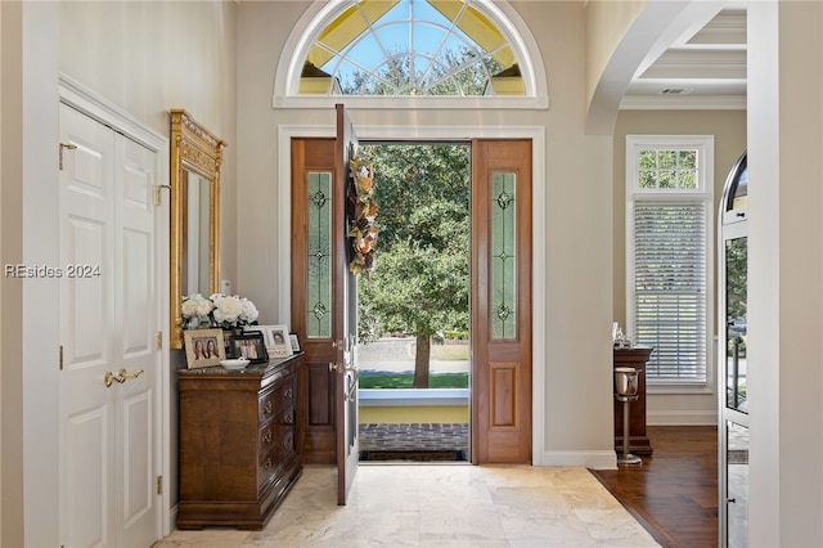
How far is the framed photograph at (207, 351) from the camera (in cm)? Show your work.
Endpoints: (184, 348), (224, 348)
Physical span ≈ 22.7 cm
Span in pixels = 224 - 184 = 40 px
Focal length ≈ 630 px
Distance = focal length × physical span / span in pixels = 630 × 22.7 / 40 = 357.5 cm
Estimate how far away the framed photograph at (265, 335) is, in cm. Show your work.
Endpoints: (246, 326), (274, 346)
Physical span ≈ 22.8 cm
Span in pixels = √((274 - 246)² + (346 - 326)²) = 34 px
Distance = focal length × physical span / span in pixels = 630 × 22.8 / 34 = 422.5 cm
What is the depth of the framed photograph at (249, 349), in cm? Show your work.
Endpoints: (229, 347), (266, 348)
Physical span ≈ 22.5 cm
Span in pixels = √((266 - 229)² + (348 - 347)²) = 37 px
Distance = focal length × physical span / span in pixels = 630 × 22.5 / 37 = 383.1 cm
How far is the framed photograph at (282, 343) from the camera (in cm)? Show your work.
Endpoints: (277, 325), (284, 358)
Physical span ≈ 22.7 cm
Span in pixels = √((284 - 277)² + (358 - 325)²) = 34 px
Distance = focal length × physical span / span in pixels = 630 × 22.7 / 34 = 420.6 cm
